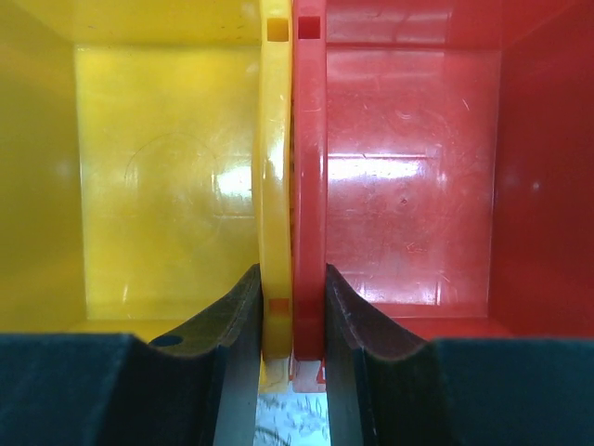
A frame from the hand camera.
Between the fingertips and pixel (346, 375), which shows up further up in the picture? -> The fingertips are further up in the picture.
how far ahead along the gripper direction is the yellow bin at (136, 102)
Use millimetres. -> 88 mm ahead.
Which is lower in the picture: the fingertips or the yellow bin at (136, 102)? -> In the picture, the fingertips appear lower than the yellow bin at (136, 102).
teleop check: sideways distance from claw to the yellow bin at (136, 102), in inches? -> Roughly 3.2 in left for the yellow bin at (136, 102).
